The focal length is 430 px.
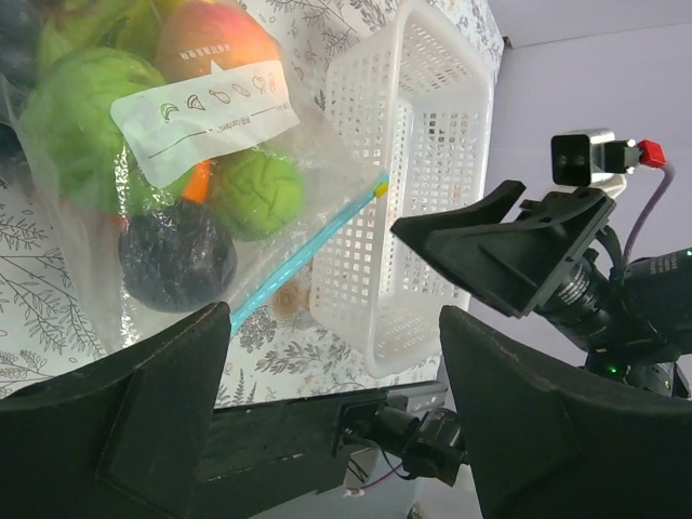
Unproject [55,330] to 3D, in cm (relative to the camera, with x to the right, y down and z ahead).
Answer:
(-17.9, 4.2, 26.7)

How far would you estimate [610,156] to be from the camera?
304 mm

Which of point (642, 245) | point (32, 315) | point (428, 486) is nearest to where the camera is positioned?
point (32, 315)

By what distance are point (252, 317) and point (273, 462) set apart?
6.93 inches

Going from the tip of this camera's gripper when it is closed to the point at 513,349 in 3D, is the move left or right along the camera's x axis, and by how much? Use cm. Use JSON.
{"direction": "right", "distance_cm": 4.3}

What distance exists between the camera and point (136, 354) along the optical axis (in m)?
0.095

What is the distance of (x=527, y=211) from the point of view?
346mm

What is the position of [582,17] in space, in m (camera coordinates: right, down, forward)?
(0.463, -0.464, 0.792)

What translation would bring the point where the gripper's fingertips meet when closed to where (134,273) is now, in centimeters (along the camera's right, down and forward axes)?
(-9.0, -1.4, 4.0)

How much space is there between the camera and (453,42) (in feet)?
1.434

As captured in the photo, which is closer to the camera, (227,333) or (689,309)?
(227,333)

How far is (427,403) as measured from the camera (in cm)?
80.2

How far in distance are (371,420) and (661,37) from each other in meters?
0.852

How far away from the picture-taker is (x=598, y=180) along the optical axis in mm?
313

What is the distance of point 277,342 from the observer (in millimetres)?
440

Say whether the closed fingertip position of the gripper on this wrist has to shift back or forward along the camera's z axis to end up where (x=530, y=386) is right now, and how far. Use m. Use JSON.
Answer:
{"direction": "back", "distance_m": 0.068}

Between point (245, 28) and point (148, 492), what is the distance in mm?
227

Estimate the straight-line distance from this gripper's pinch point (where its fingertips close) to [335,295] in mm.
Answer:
275

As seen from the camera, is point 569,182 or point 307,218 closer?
point 307,218

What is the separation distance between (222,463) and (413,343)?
24.0 centimetres

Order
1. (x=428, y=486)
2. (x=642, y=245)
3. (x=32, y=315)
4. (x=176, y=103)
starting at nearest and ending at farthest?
1. (x=176, y=103)
2. (x=32, y=315)
3. (x=642, y=245)
4. (x=428, y=486)

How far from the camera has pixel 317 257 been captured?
0.444 meters

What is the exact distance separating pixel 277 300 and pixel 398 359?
0.140 metres

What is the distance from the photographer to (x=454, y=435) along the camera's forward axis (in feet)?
1.773

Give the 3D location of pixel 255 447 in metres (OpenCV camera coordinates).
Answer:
(-0.084, 0.189, 0.435)

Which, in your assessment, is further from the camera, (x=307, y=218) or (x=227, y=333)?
(x=307, y=218)

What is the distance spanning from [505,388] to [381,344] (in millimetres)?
372
